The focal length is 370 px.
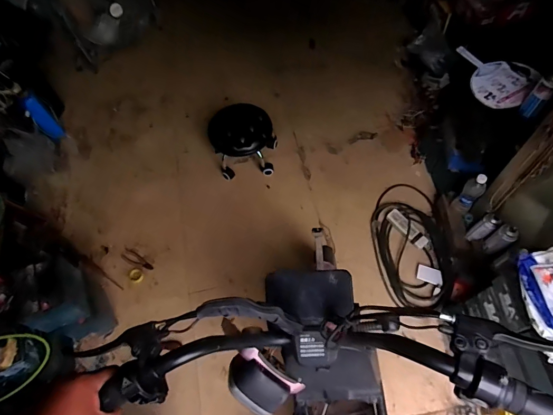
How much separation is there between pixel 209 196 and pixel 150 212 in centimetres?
29.2

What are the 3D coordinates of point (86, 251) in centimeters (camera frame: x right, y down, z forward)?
(-78.4, 18.2, 152.8)

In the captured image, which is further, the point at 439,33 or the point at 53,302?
the point at 439,33

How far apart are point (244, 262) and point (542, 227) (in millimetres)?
1049

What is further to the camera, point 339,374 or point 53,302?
point 53,302

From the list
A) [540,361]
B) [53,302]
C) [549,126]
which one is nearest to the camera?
[540,361]

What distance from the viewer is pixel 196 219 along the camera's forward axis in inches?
62.85

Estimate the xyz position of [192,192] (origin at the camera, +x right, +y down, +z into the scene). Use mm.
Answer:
(-380, -66, 1670)

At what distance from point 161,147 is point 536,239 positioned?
1.713 m

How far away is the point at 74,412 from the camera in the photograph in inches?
17.18

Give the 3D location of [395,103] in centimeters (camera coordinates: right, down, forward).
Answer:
(64.1, -55.9, 200.2)

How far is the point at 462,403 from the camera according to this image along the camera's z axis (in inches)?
49.51

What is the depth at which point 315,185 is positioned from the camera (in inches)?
69.00

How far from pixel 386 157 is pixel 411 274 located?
0.605 meters

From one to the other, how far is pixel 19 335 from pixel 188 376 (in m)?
0.549

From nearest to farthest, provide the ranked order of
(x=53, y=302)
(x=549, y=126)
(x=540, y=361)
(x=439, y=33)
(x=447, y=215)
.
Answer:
1. (x=540, y=361)
2. (x=549, y=126)
3. (x=53, y=302)
4. (x=447, y=215)
5. (x=439, y=33)

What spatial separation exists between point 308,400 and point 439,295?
702mm

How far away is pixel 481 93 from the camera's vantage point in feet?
4.252

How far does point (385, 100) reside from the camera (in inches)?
79.49

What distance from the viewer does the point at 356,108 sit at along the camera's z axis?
1.989 m

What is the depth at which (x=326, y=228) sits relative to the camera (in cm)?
159.0

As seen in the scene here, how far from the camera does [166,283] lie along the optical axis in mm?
1541

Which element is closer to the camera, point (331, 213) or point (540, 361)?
point (540, 361)
